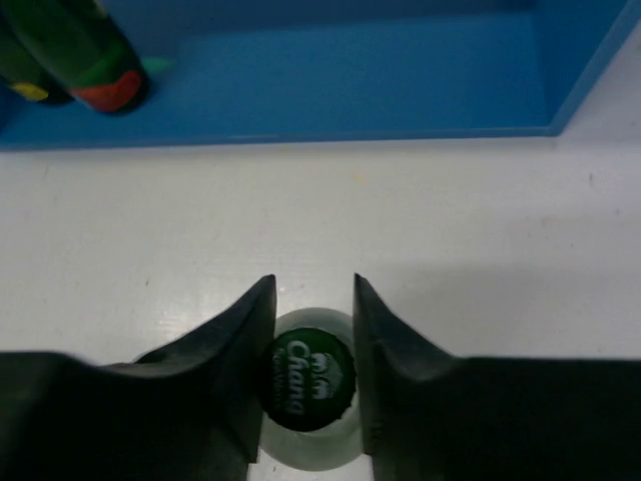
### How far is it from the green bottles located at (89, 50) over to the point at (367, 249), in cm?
25.0cm

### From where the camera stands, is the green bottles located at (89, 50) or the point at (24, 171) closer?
The green bottles located at (89, 50)

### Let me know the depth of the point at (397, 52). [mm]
321mm

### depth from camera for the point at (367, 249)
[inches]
11.1in

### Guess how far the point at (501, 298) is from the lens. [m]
0.259m

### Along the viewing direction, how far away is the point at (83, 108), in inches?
13.8in

